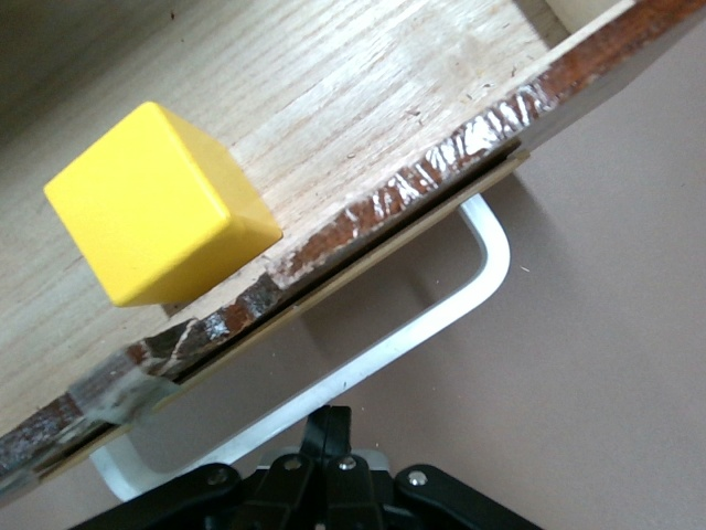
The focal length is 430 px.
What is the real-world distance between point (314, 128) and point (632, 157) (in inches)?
8.32

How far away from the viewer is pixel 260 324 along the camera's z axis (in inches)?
4.70

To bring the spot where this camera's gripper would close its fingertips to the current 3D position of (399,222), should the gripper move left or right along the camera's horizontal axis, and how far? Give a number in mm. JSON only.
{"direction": "right", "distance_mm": 22}

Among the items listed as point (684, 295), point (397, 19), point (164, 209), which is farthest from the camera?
point (684, 295)

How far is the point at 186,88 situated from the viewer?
7.37 inches

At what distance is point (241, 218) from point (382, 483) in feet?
0.291

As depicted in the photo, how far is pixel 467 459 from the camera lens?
27.6 centimetres

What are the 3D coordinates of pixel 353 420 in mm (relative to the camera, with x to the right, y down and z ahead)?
(-2, 102, 290)

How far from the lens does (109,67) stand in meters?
0.192

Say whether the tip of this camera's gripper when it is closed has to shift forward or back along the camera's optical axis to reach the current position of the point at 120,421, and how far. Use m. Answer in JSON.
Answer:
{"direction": "back", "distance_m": 0.041}

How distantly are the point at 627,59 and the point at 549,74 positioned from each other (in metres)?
0.017

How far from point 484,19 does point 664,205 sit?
0.589 ft

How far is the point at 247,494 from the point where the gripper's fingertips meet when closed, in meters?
0.058

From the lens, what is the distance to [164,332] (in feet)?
0.356

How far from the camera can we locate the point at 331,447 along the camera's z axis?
127mm

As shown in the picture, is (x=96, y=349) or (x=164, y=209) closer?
(x=164, y=209)

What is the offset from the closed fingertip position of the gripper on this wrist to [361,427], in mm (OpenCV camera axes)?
(14, 45, 125)

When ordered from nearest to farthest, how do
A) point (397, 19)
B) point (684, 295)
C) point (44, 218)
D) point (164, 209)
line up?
1. point (164, 209)
2. point (397, 19)
3. point (44, 218)
4. point (684, 295)

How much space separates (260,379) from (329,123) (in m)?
0.195

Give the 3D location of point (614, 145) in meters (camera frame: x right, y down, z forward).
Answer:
(0.164, -0.079, 0.269)

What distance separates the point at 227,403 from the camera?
1.004 ft

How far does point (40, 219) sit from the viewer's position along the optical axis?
197mm

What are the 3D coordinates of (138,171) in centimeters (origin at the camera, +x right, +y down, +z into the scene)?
(-6.8, -3.1, 13.2)

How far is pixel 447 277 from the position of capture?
0.930ft

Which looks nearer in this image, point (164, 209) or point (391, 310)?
point (164, 209)

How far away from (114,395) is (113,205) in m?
0.059

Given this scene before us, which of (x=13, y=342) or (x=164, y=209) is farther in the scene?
(x=13, y=342)
